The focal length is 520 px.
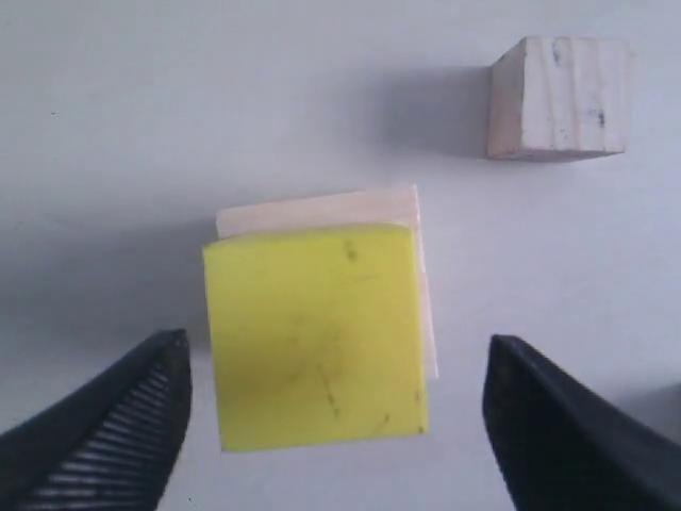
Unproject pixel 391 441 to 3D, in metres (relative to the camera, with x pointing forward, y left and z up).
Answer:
(0.294, -0.029, -0.117)

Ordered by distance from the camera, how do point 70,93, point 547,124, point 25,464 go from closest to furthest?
point 25,464 → point 547,124 → point 70,93

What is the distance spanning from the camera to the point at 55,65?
27.6 cm

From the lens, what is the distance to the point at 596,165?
0.291 m

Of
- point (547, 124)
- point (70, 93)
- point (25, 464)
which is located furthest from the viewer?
point (70, 93)

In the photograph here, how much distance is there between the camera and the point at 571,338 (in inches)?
11.63

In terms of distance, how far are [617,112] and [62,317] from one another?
295mm

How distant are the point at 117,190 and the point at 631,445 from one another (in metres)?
0.265

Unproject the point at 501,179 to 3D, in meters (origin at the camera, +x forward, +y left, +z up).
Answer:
(0.289, -0.090, 0.029)

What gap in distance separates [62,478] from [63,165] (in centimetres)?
24.8

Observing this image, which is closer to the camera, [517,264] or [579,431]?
[579,431]

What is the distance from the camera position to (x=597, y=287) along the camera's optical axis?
29.5cm

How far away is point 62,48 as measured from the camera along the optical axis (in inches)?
10.85

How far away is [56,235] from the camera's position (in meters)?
0.281

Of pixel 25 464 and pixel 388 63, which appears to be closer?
pixel 25 464

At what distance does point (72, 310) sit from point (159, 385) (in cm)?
21.4

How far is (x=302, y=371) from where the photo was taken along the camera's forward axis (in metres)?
0.148

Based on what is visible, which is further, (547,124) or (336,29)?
(336,29)

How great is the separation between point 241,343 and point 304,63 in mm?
181

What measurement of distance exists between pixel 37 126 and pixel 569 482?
29.1 centimetres

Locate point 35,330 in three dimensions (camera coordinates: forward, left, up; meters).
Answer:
(0.283, 0.162, -0.053)

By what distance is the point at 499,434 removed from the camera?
11.1cm

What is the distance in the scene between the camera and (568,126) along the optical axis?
238 millimetres
